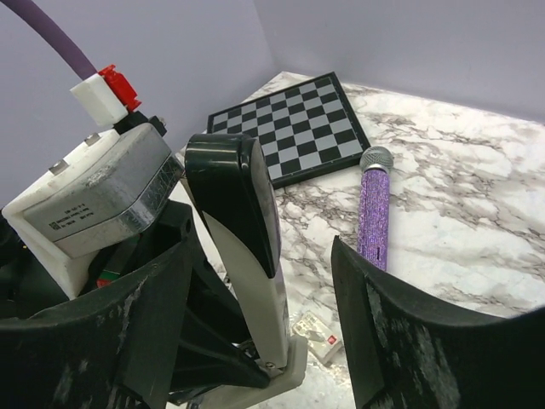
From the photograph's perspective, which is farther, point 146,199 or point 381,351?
point 146,199

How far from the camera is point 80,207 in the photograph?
10.3 centimetres

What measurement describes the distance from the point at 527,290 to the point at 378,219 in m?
0.177

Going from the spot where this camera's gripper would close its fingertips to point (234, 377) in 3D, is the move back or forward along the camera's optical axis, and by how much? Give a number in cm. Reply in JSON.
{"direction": "forward", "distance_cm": 5.0}

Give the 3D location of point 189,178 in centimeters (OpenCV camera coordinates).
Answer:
(-3.1, -1.0, 12.0)

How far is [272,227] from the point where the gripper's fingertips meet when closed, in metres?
0.014

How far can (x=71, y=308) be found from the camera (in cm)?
7.9

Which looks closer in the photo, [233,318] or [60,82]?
[233,318]

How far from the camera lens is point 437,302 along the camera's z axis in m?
0.081

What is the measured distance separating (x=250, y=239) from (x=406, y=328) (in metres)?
0.079

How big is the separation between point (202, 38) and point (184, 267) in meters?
0.764

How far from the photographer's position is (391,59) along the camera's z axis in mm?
640

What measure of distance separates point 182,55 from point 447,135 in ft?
1.901

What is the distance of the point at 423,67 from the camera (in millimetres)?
602

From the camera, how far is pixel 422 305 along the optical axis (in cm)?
7.9

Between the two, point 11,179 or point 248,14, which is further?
point 248,14

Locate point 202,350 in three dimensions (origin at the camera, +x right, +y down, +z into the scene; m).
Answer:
(-0.039, 0.077, 0.179)

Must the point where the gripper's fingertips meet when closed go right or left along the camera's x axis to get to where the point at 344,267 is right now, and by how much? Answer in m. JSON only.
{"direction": "right", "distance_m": 0.032}

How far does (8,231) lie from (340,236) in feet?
1.296

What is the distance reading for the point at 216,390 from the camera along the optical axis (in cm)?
24.3

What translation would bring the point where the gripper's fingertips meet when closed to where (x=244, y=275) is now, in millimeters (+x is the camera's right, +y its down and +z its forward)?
(-7, 11, 1)

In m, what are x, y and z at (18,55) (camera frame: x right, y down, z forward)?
(-0.444, -0.260, 0.572)

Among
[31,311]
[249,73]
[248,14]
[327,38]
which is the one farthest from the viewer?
[249,73]

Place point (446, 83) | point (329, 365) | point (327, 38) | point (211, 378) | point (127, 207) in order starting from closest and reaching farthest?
point (127, 207), point (211, 378), point (329, 365), point (446, 83), point (327, 38)

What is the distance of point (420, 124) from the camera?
0.590 meters

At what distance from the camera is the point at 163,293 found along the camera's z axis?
11.1 cm
